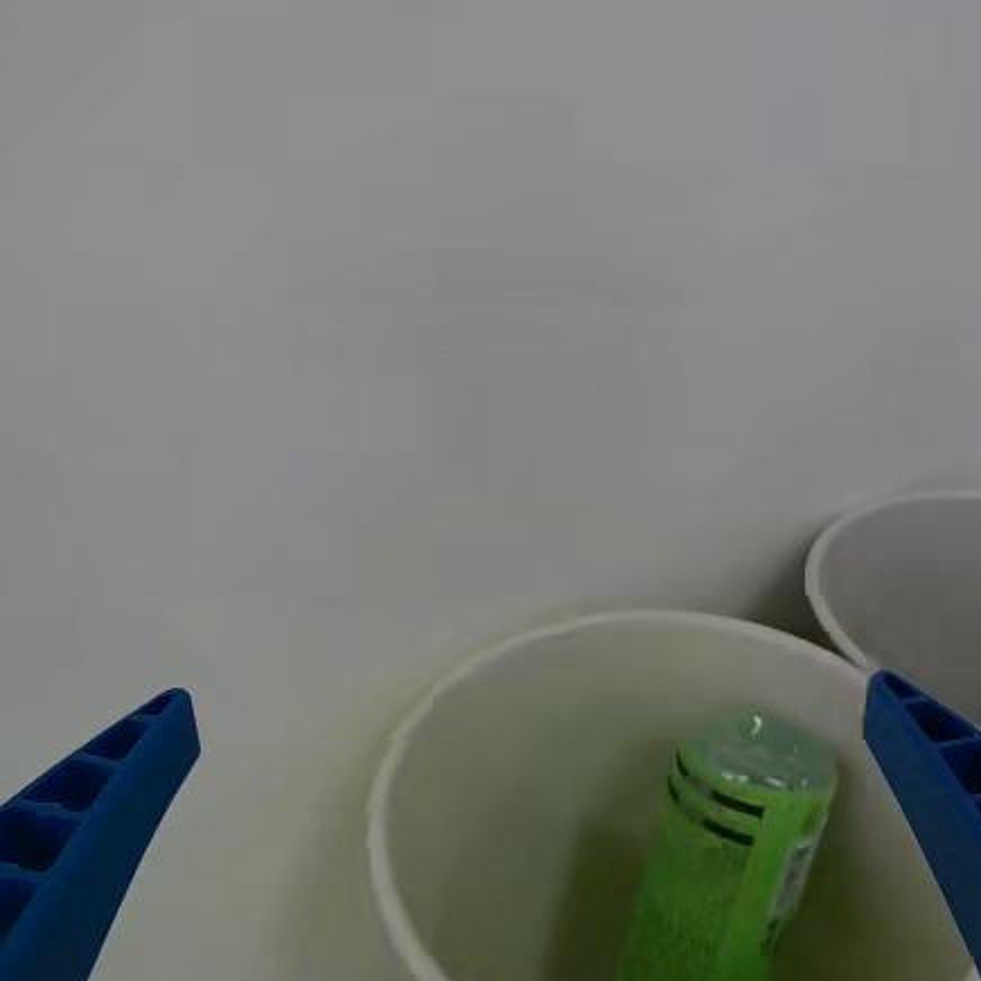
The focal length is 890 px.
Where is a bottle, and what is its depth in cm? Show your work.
Pixel: (743, 824)
Opposite edges: (644, 882), (786, 925)
Span in pixels = sqrt((786 - 644)**2 + (925 - 882)**2) = 148 px
Actual span ~ 5.9 cm
Depth = focal length * actual span / span in pixels = 890 * 5.9 / 148 = 35.5 cm
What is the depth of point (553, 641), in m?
0.39
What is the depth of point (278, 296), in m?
0.29
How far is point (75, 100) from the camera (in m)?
0.24
